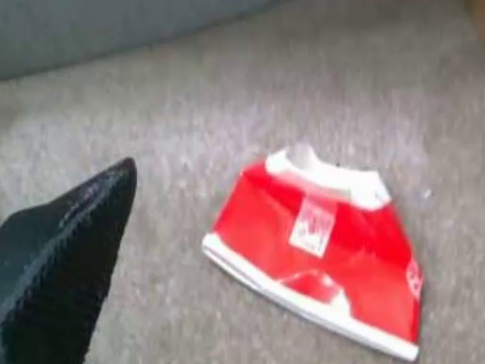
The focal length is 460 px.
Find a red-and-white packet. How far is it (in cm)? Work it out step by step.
Location: (309, 233)
Edges: (234, 187), (421, 288)
Size in pixels = √((421 - 234)² + (288 - 187)²) = 213 px
Real size ≈ 15.2 cm
Distance = focal length · real size / size in pixels = 460 · 15.2 / 213 = 32.8 cm
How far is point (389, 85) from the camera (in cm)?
44.0
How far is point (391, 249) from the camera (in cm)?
33.1
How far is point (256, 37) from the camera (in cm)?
47.8
